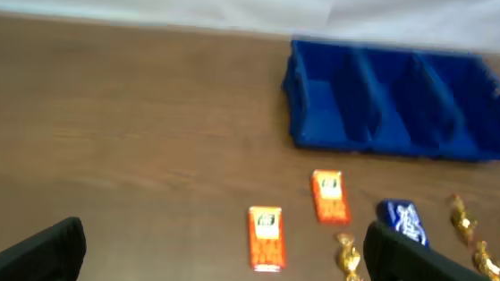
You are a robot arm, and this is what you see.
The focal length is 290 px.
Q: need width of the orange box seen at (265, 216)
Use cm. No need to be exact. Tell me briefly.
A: 4 centimetres, roughly.
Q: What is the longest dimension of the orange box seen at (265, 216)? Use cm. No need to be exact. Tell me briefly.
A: close to 7 centimetres
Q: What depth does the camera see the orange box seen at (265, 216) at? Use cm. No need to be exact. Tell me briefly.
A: It's roughly 33 centimetres from the lens.
